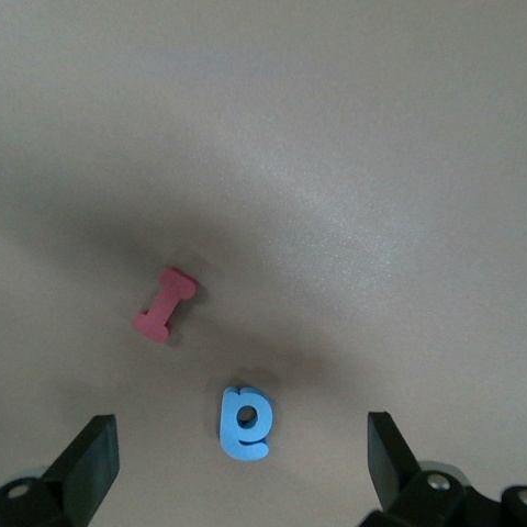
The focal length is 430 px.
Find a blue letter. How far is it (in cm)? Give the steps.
Location: (243, 439)
Edge pixels: (243, 460), (247, 388)
Apparent span = sqrt((247 - 243)**2 + (460 - 388)**2) = 72 px
Actual span ~ 3.4 cm
Distance from the camera = focal length * actual span / apparent span = 430 * 3.4 / 72 = 20.3 cm
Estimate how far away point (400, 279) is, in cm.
19.8
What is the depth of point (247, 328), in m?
0.195
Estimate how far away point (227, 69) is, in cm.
18.3
